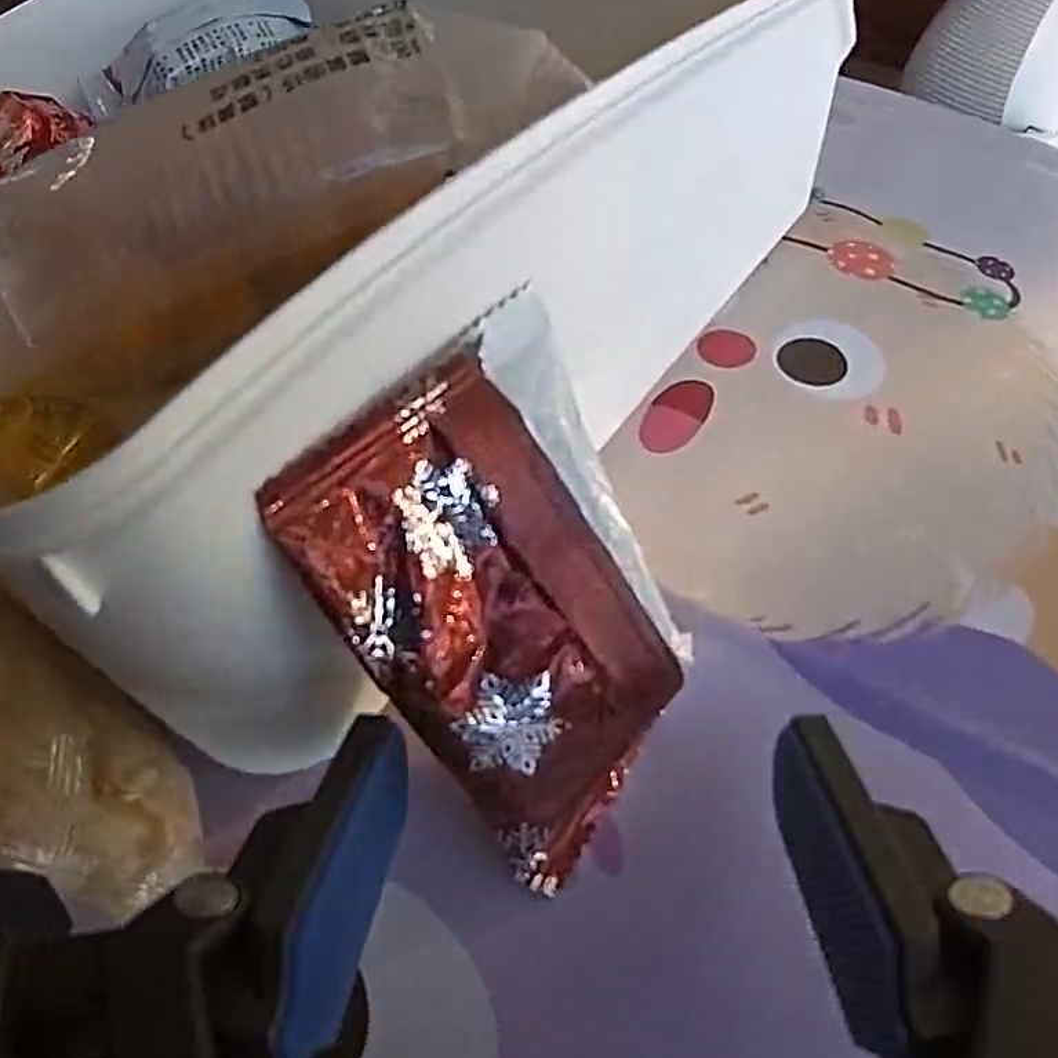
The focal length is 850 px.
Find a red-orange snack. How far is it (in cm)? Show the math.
Position in the image: (443, 544)
Edge pixels: (391, 699), (606, 550)
Apparent size = √((606 - 391)² + (699 - 550)²) = 262 px
Actual size ≈ 3.6 cm
Distance = focal length · actual size / apparent size = 850 · 3.6 / 262 = 11.7 cm
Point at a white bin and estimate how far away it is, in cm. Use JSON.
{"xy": [635, 202], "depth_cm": 13.6}
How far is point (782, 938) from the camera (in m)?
0.121
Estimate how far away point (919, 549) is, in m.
0.167
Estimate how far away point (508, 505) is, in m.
0.113
